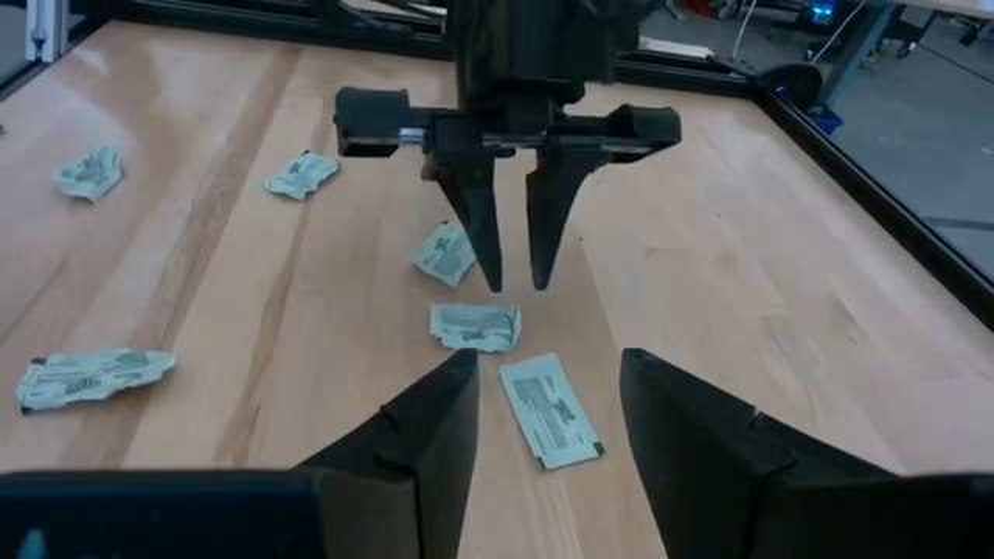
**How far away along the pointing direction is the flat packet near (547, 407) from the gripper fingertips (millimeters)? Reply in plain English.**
Moving straight along its axis, the tool tip reaches the level of the flat packet near (547, 407) after 119 mm.

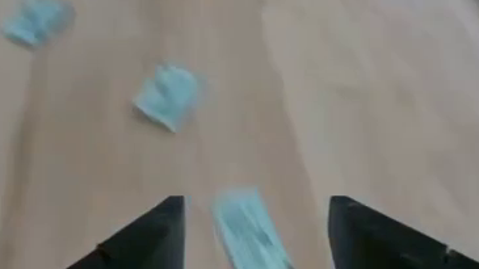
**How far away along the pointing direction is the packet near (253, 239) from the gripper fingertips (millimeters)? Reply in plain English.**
Moving straight along its axis, the tool tip reaches the level of the packet near (253, 239) after 127 mm.

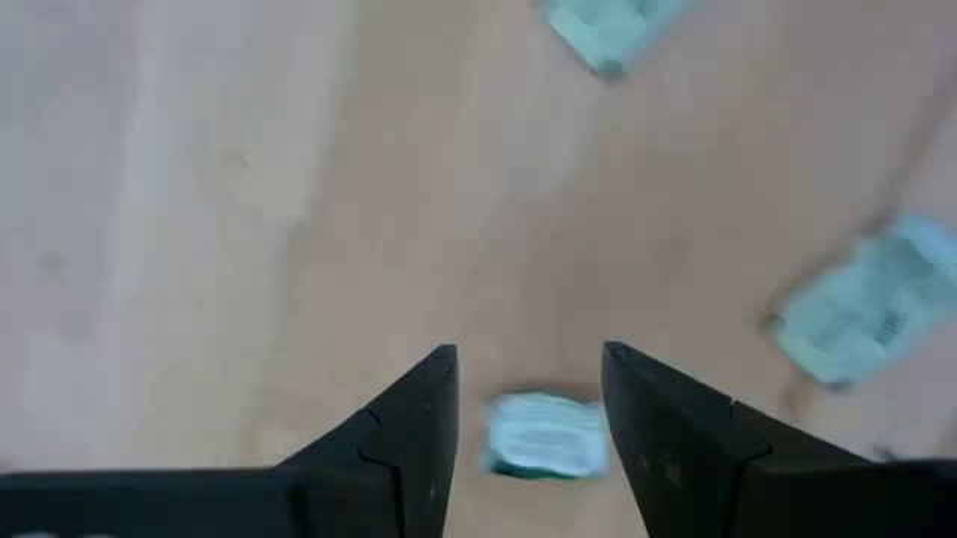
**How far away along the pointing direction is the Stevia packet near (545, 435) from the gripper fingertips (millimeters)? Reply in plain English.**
Moving straight along its axis, the tool tip reaches the level of the Stevia packet near (545, 435) after 52 mm.

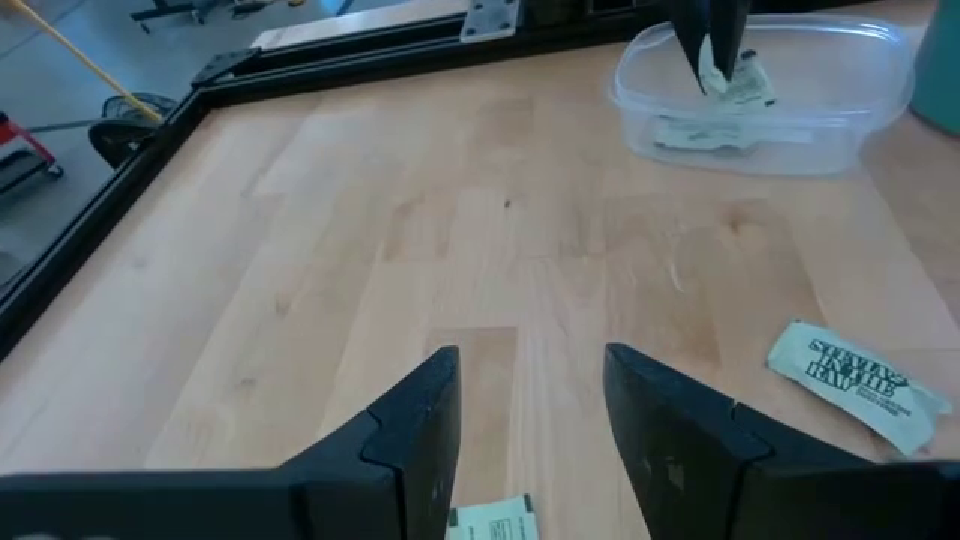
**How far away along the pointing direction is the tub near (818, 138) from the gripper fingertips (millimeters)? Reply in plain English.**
Moving straight along its axis, the tool tip reaches the level of the tub near (818, 138) after 197 mm.

